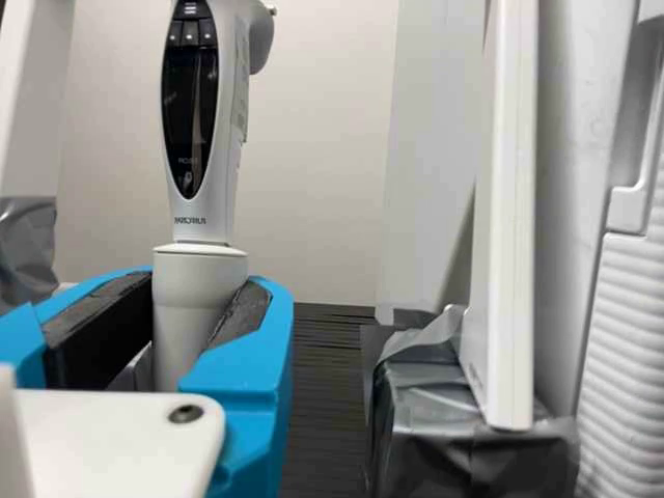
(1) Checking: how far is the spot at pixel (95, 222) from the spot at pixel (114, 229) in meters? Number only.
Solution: 0.046
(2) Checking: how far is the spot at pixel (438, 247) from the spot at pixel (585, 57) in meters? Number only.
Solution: 0.187
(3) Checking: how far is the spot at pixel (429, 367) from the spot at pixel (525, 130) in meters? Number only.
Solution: 0.138
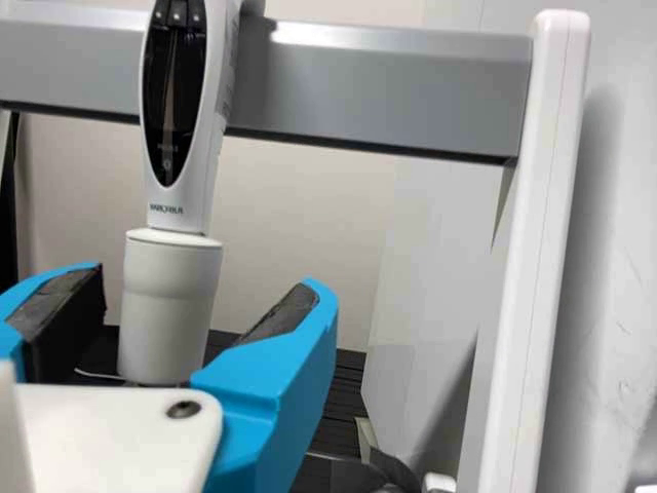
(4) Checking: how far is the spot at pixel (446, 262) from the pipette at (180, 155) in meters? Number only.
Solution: 0.216
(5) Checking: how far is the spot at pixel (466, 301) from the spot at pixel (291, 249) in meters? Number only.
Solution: 0.626
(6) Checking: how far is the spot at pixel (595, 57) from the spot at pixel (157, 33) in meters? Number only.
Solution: 0.184
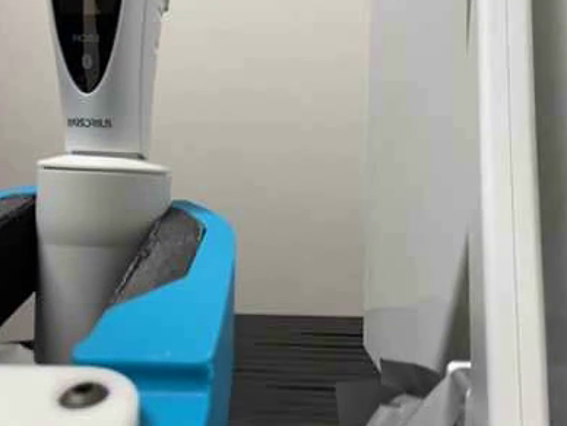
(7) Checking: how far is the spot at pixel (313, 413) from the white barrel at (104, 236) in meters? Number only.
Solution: 0.481
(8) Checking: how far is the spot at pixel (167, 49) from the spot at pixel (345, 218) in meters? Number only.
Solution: 0.369
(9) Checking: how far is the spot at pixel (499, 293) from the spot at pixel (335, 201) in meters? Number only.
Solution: 0.709
